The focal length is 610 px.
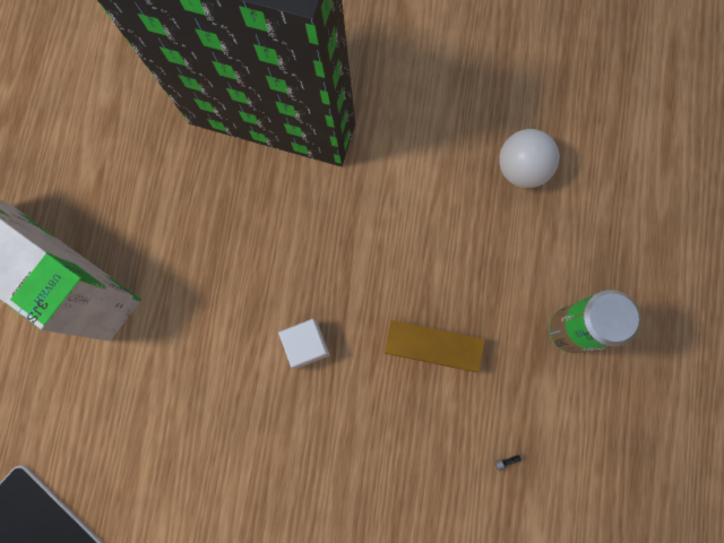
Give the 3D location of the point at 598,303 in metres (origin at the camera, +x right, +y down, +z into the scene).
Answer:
(0.222, 0.030, 0.575)

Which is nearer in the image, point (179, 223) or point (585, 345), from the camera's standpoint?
point (585, 345)

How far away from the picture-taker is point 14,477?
0.687 metres

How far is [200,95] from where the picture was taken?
65.9cm

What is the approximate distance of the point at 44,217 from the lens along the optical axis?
75.1 cm

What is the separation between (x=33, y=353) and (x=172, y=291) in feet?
0.579

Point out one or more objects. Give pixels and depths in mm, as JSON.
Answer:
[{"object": "can", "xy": [596, 322], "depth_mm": 572}, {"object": "block", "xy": [434, 346], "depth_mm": 679}, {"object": "cube", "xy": [303, 344], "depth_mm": 670}, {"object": "ball", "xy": [528, 158], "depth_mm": 676}]

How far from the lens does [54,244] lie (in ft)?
2.216

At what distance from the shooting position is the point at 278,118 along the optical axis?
655mm

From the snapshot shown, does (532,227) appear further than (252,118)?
Yes

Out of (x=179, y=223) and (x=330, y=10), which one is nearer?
(x=330, y=10)

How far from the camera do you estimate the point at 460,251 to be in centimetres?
72.5

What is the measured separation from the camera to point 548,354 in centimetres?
70.0

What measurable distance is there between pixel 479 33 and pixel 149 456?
0.645 meters

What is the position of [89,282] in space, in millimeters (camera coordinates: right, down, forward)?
(-266, 10, 600)

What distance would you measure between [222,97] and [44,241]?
0.790 feet

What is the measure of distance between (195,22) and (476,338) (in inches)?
16.61

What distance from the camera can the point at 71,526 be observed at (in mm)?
676
